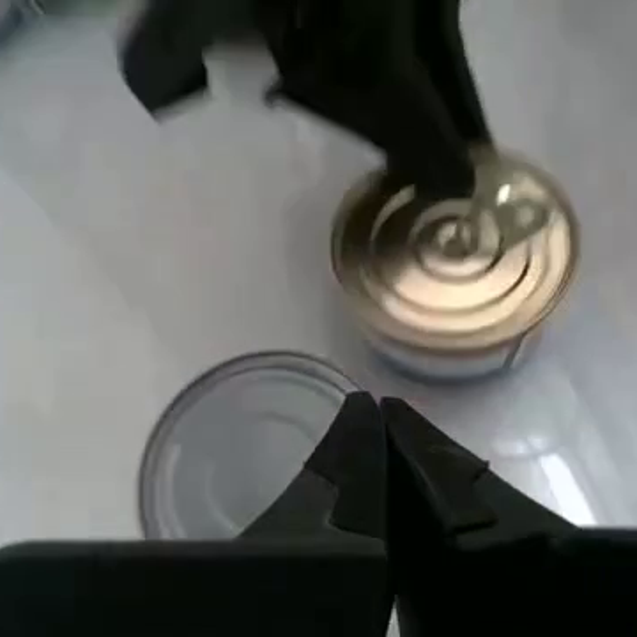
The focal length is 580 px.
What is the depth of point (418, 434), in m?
0.088
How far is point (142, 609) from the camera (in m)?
0.036
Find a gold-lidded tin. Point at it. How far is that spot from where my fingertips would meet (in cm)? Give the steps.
Where the fingertips would meet: at (376, 418), depth ≈ 10.9 cm
Gold-lidded tin: at (453, 266), depth ≈ 20.2 cm
Ahead = object depth − fingertip depth = 20.2 − 10.9 = 9.3 cm
Right of the fingertips ≈ 3.6 cm
Down from the fingertips ≈ -3.7 cm
Distance = √(ahead² + right² + down²) = √(9.3² + 3.6² + (-3.7)²) = 10.6 cm
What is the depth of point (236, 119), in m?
0.320
